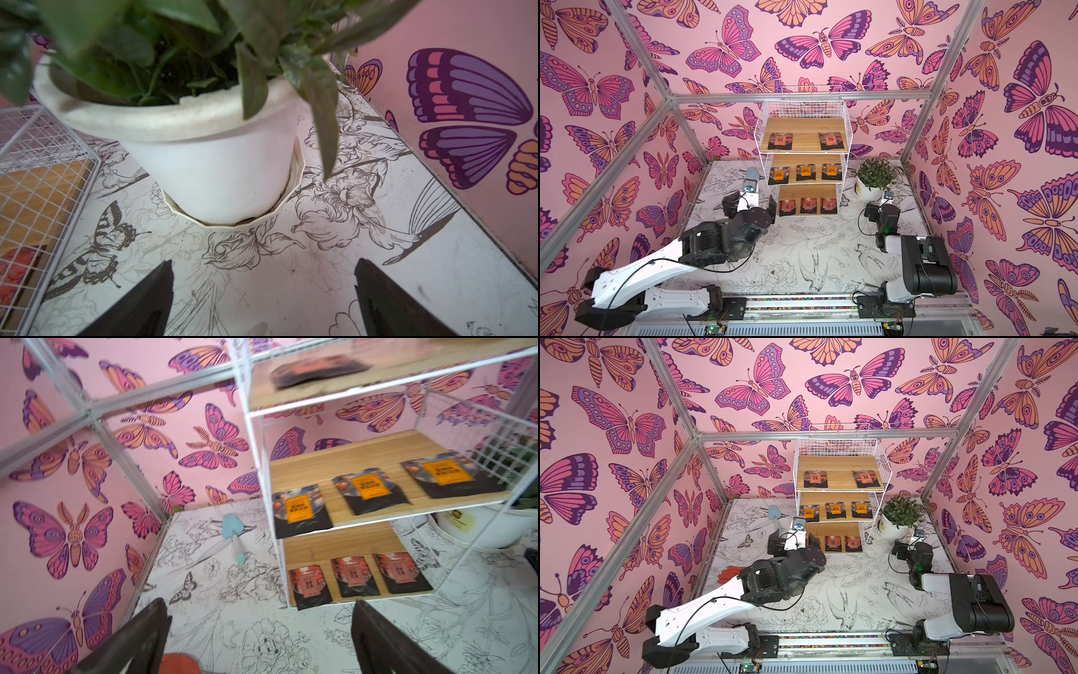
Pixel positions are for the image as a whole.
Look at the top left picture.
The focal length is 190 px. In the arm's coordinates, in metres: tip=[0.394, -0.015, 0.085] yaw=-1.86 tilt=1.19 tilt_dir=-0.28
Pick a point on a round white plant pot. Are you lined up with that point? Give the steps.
Round white plant pot: pixel (209, 162)
Going straight down, the gripper lands at: (267, 299)
Offset right in the image ≈ -0.030 m
Offset up in the image ≈ 0.041 m
Image right, in the arm's axes = (cos(yaw), sin(yaw)) = (cos(-1.86), sin(-1.86)) = (-0.285, -0.958)
Image up, in the arm's axes = (-sin(yaw), cos(yaw)) = (0.958, -0.285)
Move = offset right * image right + offset up * image up = -0.030 * (-0.285, -0.958) + 0.041 * (0.958, -0.285) = (0.048, 0.017) m
Target = tip + move = (0.394, -0.015) + (0.048, 0.017) = (0.442, 0.002) m
Distance to move = sqrt(0.048^2 + 0.017^2) = 0.051 m
Lined up (within 0.02 m)? 0.051 >= 0.02, so no
